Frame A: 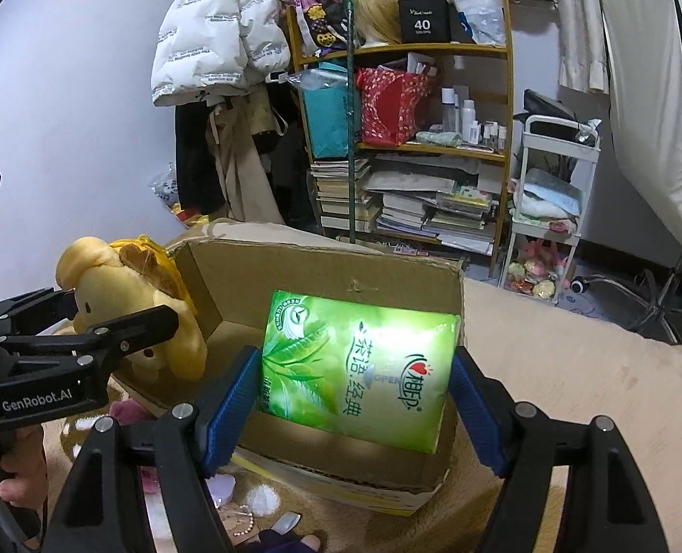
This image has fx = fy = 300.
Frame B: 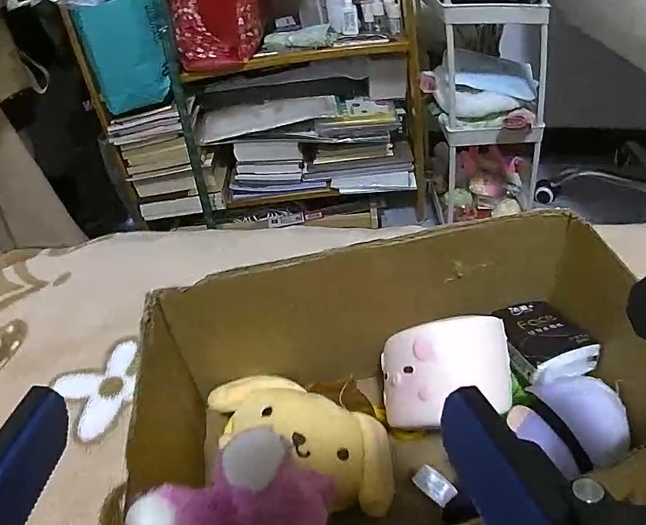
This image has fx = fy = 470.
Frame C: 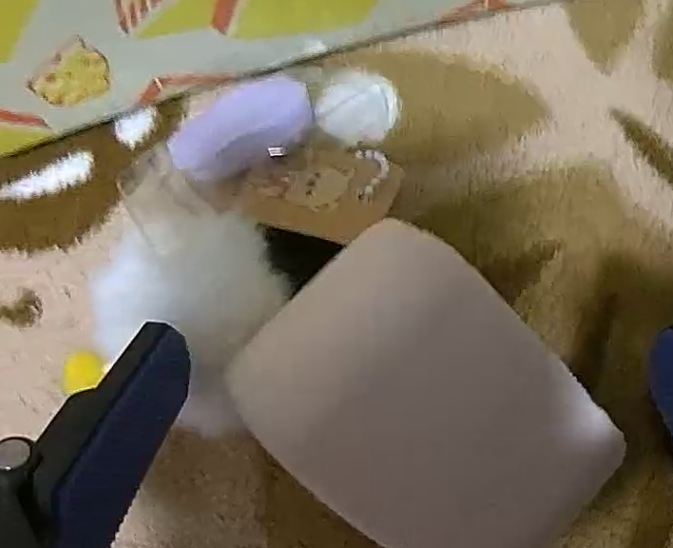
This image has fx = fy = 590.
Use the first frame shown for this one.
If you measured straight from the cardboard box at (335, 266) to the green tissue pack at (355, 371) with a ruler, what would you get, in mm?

127 millimetres.

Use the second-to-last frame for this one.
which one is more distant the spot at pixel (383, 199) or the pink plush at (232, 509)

The spot at pixel (383, 199).

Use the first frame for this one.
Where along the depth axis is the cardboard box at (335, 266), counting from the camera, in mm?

222 millimetres.

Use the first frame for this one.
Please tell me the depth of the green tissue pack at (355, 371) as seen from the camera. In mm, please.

103 millimetres.

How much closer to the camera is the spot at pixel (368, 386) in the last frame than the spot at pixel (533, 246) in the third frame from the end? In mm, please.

746 millimetres.

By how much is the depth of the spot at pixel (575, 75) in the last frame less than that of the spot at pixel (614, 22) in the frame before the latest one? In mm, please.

442 millimetres.

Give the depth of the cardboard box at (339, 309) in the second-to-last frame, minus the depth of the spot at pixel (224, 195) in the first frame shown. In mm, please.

-839 millimetres.

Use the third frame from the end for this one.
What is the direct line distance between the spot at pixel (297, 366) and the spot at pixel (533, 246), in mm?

1004 millimetres.

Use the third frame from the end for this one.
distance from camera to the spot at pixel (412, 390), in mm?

96 millimetres.

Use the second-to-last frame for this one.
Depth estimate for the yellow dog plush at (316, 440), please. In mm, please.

227 millimetres.

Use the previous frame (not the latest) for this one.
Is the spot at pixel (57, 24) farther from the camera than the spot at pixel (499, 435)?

Yes.

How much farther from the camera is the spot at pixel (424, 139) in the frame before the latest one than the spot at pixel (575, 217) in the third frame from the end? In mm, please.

425 millimetres.

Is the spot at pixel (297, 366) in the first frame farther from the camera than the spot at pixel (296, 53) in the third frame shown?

No.

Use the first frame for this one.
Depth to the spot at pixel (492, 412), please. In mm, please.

68 millimetres.

